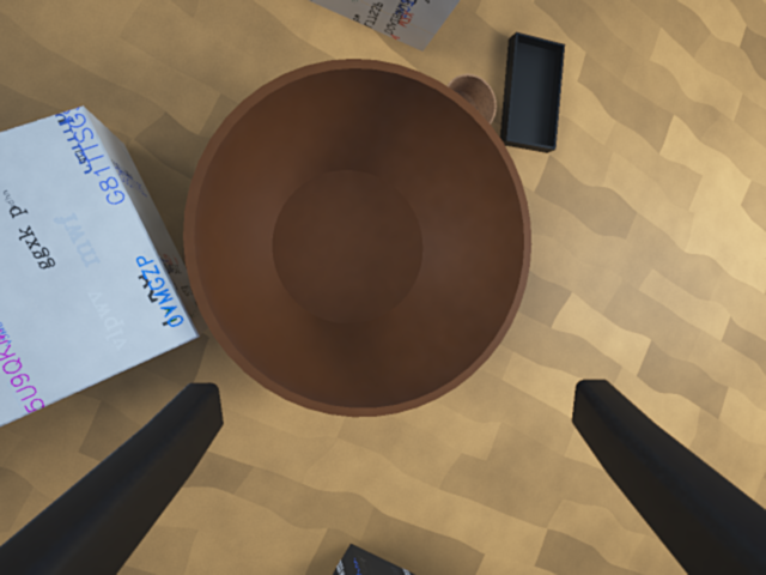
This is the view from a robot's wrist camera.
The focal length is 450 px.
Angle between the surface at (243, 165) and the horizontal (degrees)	62
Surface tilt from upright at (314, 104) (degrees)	23
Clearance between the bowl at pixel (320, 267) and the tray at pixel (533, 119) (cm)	5.5
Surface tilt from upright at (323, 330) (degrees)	45
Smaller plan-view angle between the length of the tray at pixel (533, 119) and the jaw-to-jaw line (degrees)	84
